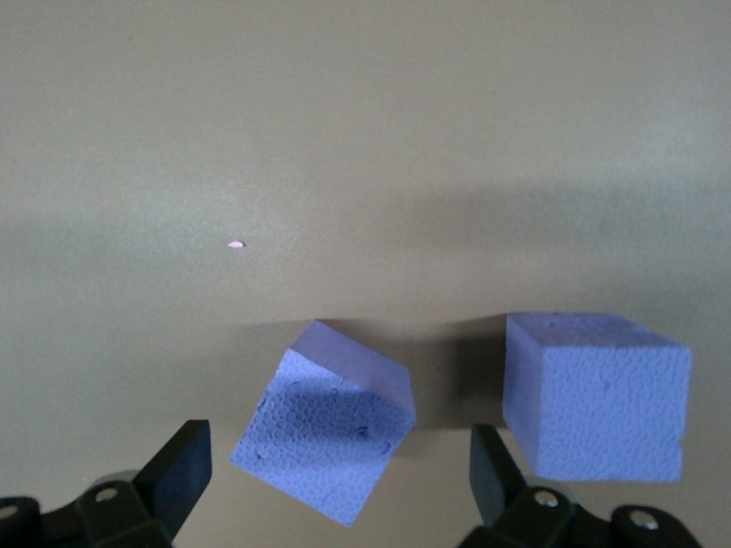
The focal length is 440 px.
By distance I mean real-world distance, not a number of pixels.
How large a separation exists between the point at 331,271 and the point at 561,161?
13.2cm

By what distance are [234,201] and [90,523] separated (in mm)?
172

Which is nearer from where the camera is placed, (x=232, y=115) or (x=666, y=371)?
(x=666, y=371)

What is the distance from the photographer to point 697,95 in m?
0.22

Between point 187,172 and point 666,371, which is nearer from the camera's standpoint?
point 666,371

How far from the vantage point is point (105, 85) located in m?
0.23

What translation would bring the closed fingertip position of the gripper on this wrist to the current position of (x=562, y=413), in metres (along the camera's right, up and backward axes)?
(0.090, 0.007, -0.017)

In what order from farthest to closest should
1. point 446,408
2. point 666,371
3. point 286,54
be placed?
point 446,408 > point 286,54 > point 666,371

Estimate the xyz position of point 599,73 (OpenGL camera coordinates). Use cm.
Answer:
(11.5, 10.3, -22.0)

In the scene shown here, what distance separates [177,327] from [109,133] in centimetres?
11.1

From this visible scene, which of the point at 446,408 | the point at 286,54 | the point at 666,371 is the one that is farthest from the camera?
the point at 446,408

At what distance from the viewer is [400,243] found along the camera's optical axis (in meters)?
0.24

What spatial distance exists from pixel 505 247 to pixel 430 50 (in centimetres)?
10.7

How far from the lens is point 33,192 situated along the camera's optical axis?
9.52 inches

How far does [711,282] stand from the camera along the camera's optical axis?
231 mm

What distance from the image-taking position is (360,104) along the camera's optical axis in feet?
0.75

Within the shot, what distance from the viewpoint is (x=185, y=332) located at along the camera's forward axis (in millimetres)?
248

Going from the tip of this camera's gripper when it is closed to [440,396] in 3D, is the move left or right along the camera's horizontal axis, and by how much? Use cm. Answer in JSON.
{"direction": "right", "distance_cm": 5.0}

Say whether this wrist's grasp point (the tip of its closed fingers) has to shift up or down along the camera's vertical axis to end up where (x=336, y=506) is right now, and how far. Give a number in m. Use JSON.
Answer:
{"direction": "down", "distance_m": 0.036}

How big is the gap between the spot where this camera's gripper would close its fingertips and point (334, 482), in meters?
0.04

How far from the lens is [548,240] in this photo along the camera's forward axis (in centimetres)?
23.2

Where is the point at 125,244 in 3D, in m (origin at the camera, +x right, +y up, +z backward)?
(-0.135, 0.019, -0.243)

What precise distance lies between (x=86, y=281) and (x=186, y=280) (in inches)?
2.30

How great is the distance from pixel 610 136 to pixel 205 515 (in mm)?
311

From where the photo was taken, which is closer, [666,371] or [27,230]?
[666,371]

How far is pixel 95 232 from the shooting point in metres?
0.24

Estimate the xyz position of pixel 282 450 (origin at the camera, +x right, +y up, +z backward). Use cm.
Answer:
(-3.7, -7.3, -18.9)
